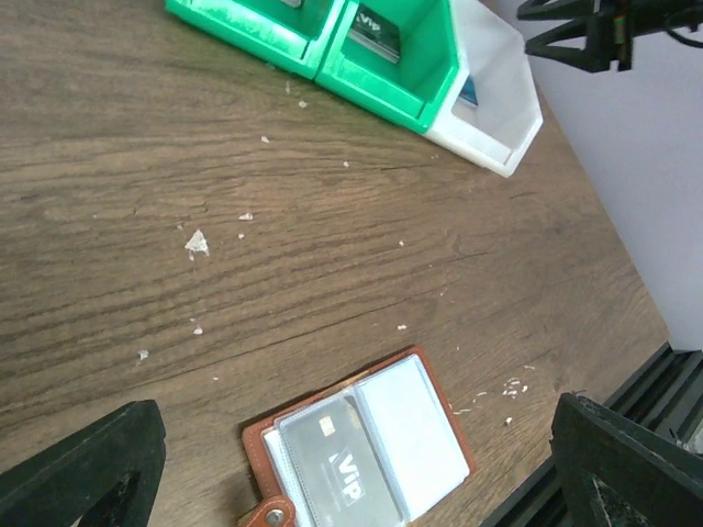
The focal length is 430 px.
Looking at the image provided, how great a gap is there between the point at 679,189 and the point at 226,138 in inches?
25.14

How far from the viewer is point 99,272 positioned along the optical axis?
0.242 meters

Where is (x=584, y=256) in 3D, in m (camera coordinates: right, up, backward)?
(0.300, 0.014, -0.560)

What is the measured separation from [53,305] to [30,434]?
0.063 metres

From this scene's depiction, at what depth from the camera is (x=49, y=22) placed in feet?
0.927

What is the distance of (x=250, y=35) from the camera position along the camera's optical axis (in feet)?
1.093

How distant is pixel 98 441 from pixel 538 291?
18.45 inches

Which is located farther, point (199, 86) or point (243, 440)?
point (199, 86)

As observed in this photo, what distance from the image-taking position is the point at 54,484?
6.2 centimetres

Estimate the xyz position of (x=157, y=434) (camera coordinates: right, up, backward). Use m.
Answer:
(-0.043, -0.036, -0.093)

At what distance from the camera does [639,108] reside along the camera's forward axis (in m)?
0.637

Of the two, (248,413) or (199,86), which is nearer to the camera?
(248,413)

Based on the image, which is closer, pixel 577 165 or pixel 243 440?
pixel 243 440

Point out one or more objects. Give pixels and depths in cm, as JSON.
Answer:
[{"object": "grey VIP card", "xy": [327, 466], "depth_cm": 25.9}]

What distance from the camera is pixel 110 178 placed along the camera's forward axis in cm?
26.5

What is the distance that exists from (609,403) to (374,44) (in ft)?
1.528

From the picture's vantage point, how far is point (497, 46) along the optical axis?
1.681ft

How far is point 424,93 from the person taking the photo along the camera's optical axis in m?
0.412
